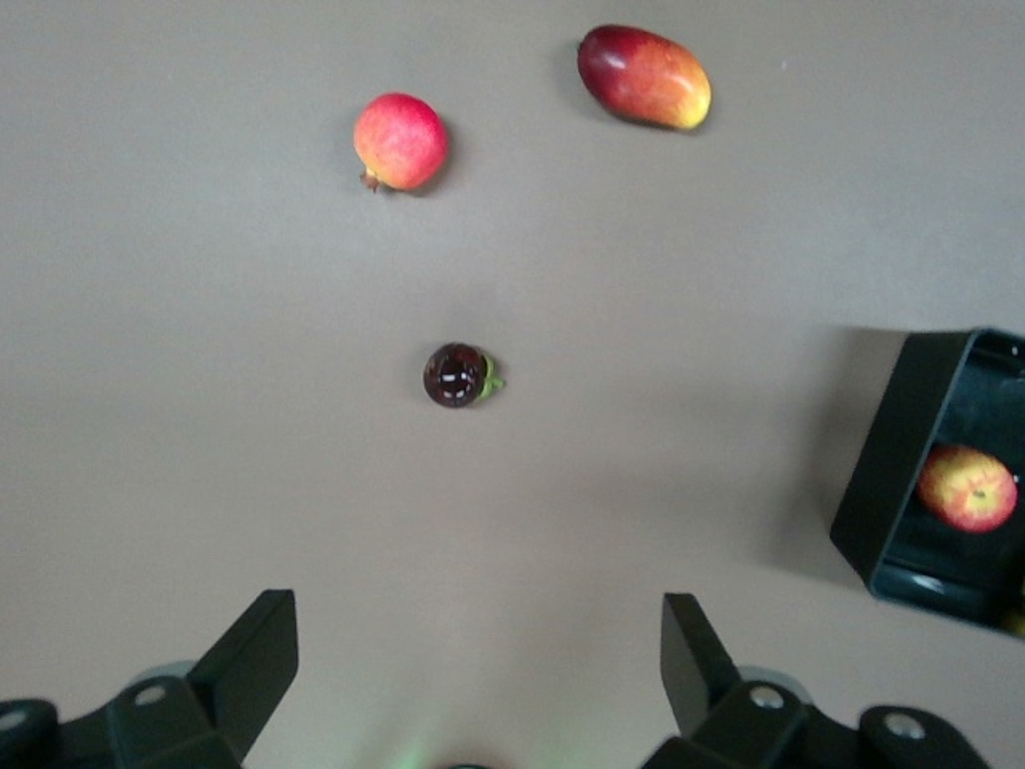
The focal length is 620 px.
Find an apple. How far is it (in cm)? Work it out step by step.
Location: (966, 487)
Endpoints: (950, 525), (986, 453)
Size in pixels = sqrt((986 - 950)**2 + (525 - 453)**2) = 80 px
True size ~ 7.1 cm
Depth = focal length * true size / size in pixels = 620 * 7.1 / 80 = 55.0 cm
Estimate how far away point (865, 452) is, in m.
0.594
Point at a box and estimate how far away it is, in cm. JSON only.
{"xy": [972, 569], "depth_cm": 61.6}
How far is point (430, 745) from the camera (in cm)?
68.6
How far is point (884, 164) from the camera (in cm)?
56.1
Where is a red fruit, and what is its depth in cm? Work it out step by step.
Location: (401, 140)
Endpoints: (400, 93), (400, 189)
Size in pixels = 189 - 93 = 96 px
True size ~ 7.8 cm
Depth = focal length * true size / size in pixels = 620 * 7.8 / 96 = 50.4 cm
